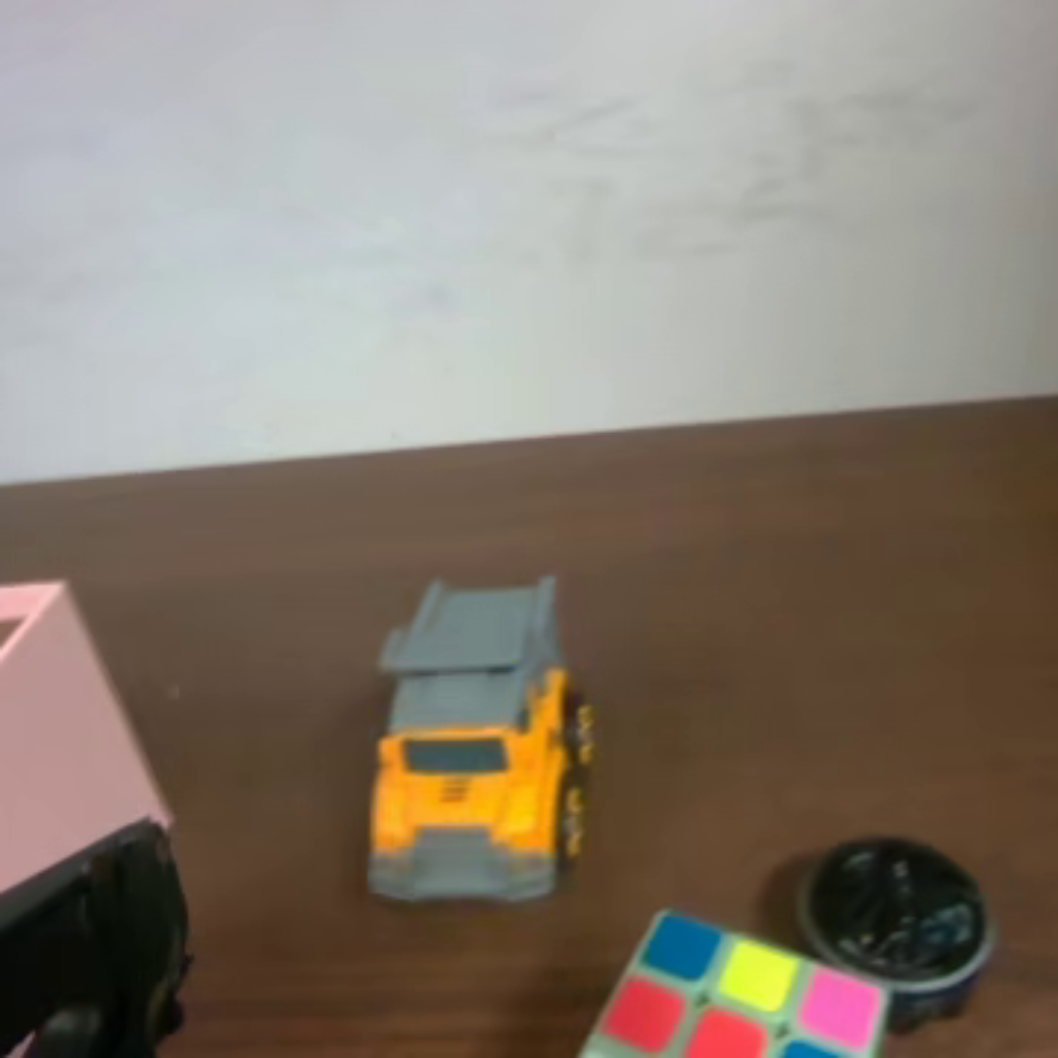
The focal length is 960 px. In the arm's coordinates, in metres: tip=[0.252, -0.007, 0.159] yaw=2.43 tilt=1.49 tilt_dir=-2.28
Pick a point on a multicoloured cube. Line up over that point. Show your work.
Multicoloured cube: pixel (724, 997)
Where the gripper would land: below the image
Error right in the image: about 0.010 m
Error up in the image: about 0.067 m
Image right, in the arm's axes = (cos(yaw), sin(yaw)) = (cos(2.43), sin(2.43)) = (-0.757, 0.653)
Image up, in the arm's axes = (-sin(yaw), cos(yaw)) = (-0.653, -0.757)
Move = error right * image right + error up * image up = 0.010 * (-0.757, 0.653) + 0.067 * (-0.653, -0.757) = (-0.051, -0.044) m
New position = tip + move = (0.252, -0.007) + (-0.051, -0.044) = (0.201, -0.051) m
Distance to move = sqrt((-0.051)^2 + (-0.044)^2) = 0.067 m
Lined up before moving (within 0.02 m)? 0.067 >= 0.02, so no
